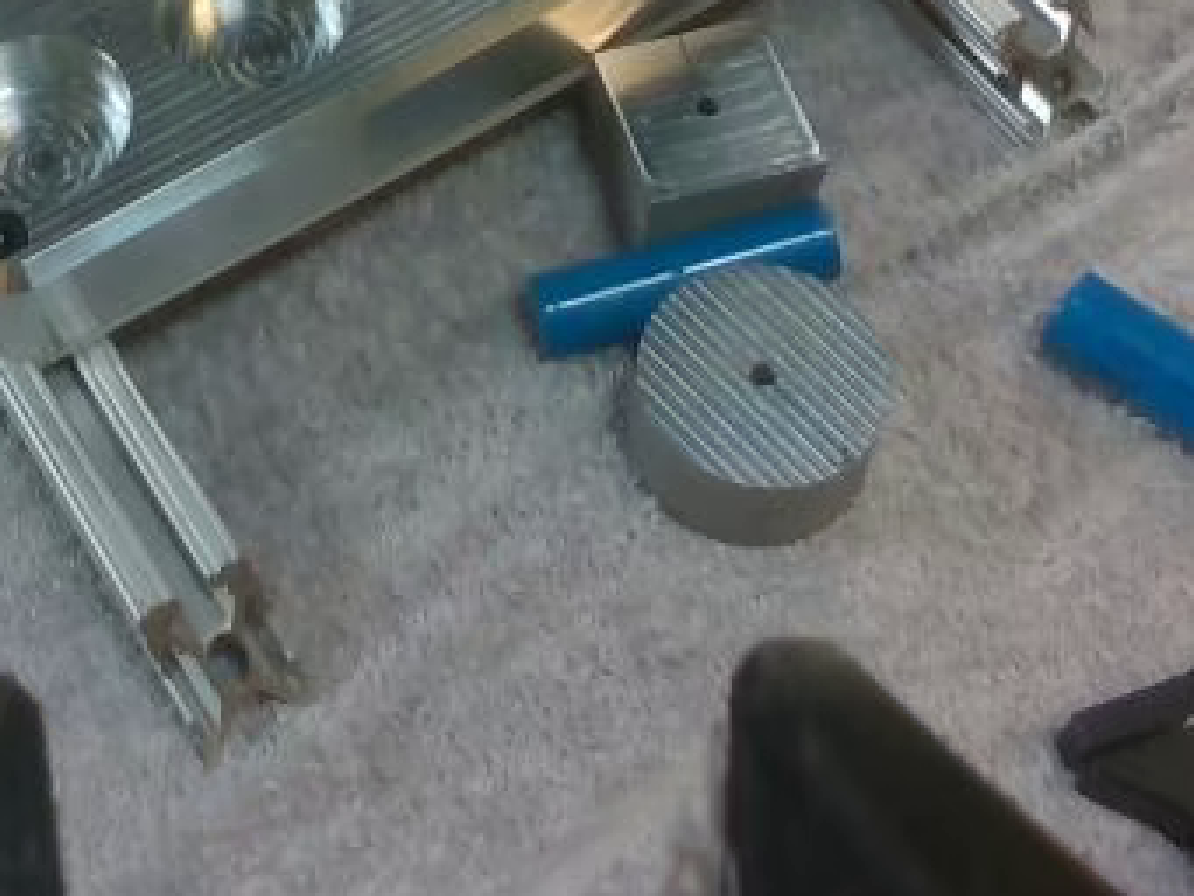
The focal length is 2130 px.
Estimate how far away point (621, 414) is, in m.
0.449
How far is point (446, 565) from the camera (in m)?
0.433
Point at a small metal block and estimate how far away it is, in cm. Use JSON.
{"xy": [705, 138], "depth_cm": 45.0}
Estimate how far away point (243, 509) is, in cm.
44.2
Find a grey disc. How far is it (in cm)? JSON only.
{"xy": [761, 379], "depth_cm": 42.6}
